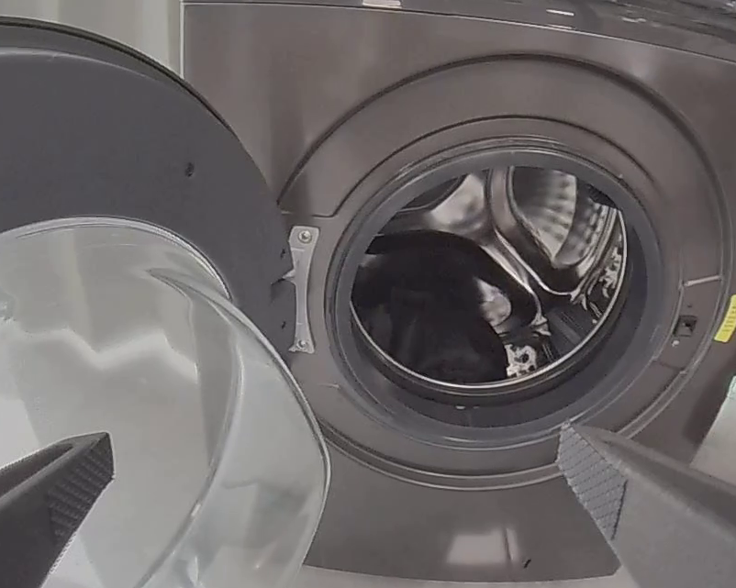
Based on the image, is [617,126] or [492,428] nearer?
[617,126]

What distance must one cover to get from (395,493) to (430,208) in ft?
1.250

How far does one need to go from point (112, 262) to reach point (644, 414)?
53.1cm

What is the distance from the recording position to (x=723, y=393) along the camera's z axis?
0.475 metres

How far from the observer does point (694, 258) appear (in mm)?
403

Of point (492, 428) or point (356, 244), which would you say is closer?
point (356, 244)

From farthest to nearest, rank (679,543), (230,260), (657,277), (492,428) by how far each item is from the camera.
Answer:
(492,428) > (657,277) > (230,260) > (679,543)

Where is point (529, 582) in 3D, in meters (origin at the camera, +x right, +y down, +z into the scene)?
(0.242, 0.439, 0.668)

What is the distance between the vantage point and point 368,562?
2.094ft

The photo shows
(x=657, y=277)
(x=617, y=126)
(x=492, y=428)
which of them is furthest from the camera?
(x=492, y=428)

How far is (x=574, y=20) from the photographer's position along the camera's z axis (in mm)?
300

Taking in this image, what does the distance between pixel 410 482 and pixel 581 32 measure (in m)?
0.487

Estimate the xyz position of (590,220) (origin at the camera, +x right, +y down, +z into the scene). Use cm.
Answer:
(34.8, -10.4, 70.6)

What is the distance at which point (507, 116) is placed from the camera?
13.86 inches

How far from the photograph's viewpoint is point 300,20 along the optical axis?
0.310 meters

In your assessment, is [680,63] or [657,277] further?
[657,277]

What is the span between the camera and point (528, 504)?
0.560m

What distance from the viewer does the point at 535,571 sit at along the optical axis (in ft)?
2.090

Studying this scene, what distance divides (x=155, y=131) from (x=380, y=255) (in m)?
0.532

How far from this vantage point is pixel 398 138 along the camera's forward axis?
1.192 ft

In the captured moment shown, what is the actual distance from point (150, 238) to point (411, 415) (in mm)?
365

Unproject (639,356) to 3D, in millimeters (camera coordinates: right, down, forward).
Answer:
(273, 71, 456)

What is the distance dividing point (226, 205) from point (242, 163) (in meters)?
0.030
